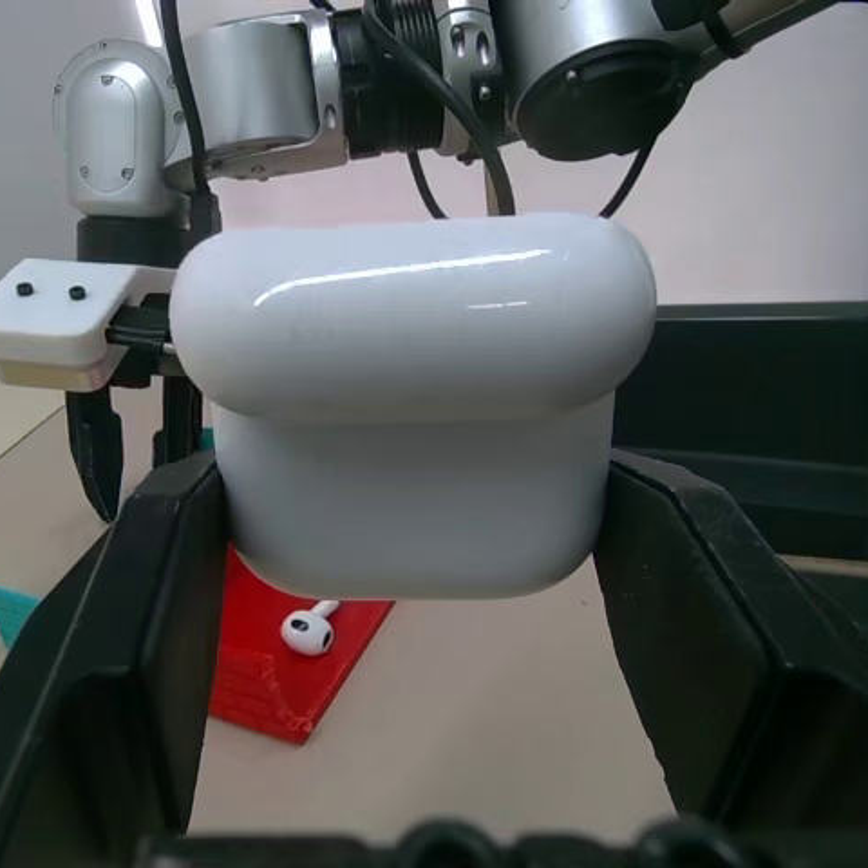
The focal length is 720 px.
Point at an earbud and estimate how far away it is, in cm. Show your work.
Location: (308, 632)
Edges: (284, 621), (332, 630)
Apparent size = √((332 − 284)² + (630 − 621)²) = 49 px
Physical size ≈ 1.7 cm
Depth = focal length × physical size ÷ apparent size = 720 × 1.7 ÷ 49 = 25.0 cm
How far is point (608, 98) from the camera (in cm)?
25.9
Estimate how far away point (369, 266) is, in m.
0.07
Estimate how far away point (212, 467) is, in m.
0.09
